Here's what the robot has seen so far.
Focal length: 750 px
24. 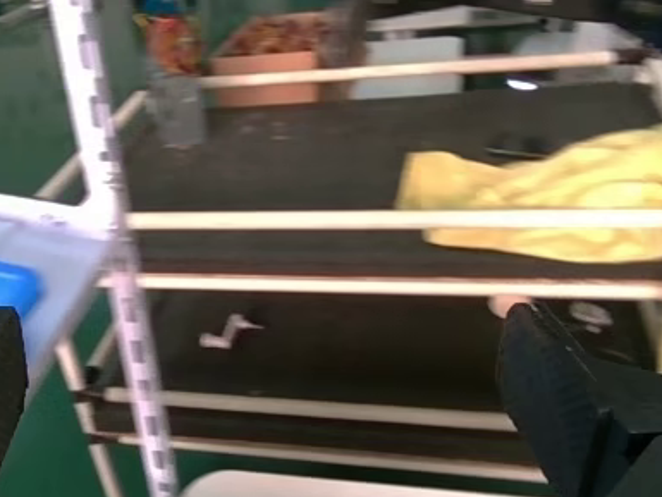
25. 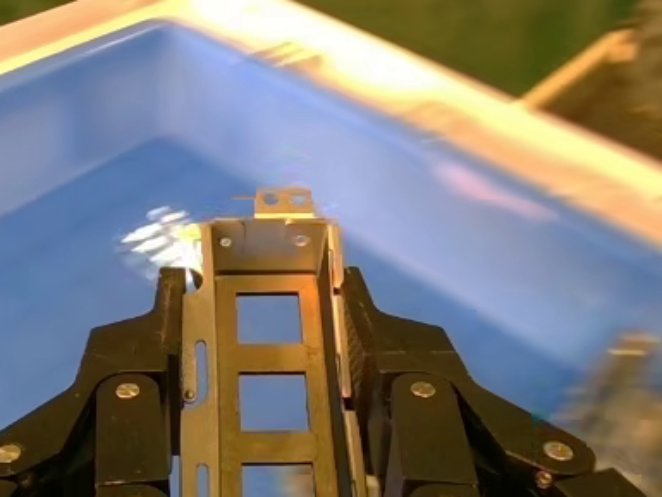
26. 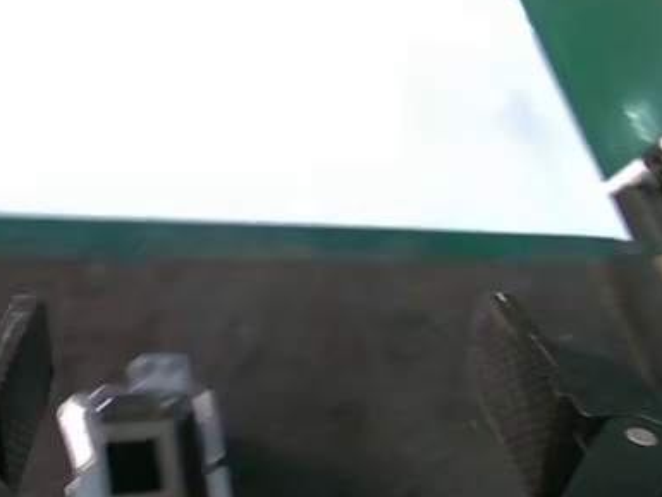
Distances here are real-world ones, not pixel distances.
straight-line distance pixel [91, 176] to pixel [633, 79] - 4.5 feet
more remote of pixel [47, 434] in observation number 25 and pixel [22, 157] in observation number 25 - pixel [22, 157] in observation number 25
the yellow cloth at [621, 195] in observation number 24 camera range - 3.6 feet
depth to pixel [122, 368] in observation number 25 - 0.4 feet
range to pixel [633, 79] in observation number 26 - 5.0 feet
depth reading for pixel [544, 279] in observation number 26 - 0.9 feet
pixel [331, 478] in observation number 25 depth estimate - 0.4 feet
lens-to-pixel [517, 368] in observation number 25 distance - 1.2 feet
